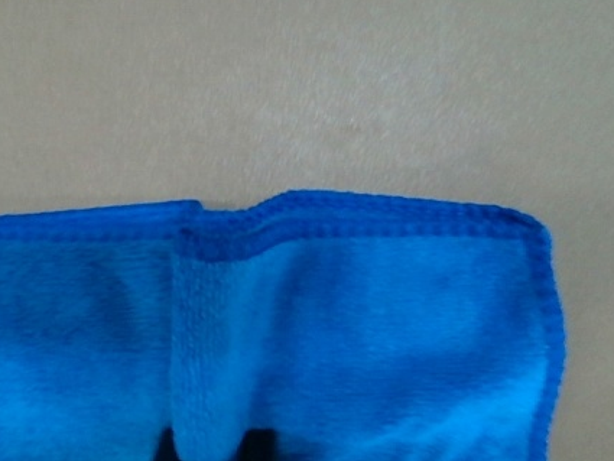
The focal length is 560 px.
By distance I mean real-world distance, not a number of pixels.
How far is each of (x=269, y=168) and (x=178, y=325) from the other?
0.05 meters

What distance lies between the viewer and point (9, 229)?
0.452 ft

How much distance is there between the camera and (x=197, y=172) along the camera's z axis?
0.473 feet

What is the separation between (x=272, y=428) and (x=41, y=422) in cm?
6.1

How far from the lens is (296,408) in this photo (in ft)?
0.47

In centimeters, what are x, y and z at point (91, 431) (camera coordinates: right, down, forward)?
(-5.7, 5.3, 14.0)

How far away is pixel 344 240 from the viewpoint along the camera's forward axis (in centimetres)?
14.4

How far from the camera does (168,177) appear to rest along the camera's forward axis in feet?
0.47

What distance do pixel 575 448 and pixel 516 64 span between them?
0.11m

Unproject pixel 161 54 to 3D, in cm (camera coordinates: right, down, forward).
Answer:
(-3.7, -4.4, 14.0)

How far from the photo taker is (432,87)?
14.8 centimetres

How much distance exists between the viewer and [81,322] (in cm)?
14.0

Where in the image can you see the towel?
[396, 330]

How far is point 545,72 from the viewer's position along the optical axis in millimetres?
150

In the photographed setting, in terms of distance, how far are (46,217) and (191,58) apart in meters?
0.06
